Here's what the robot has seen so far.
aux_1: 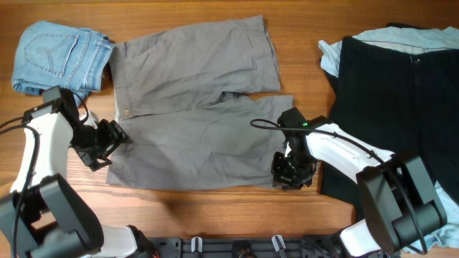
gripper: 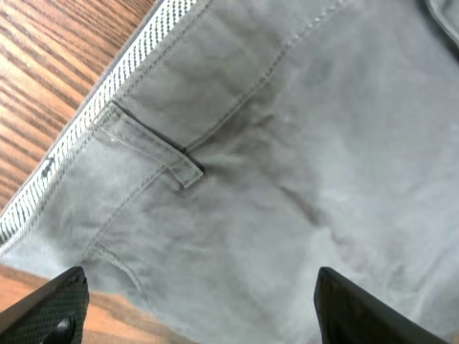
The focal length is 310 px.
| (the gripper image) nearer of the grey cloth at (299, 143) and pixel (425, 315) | the grey cloth at (299, 143) |
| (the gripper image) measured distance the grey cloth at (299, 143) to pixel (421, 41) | 7.2 centimetres |
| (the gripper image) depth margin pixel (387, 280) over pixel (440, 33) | 12.4 centimetres |
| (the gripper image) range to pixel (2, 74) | 10.4 centimetres |
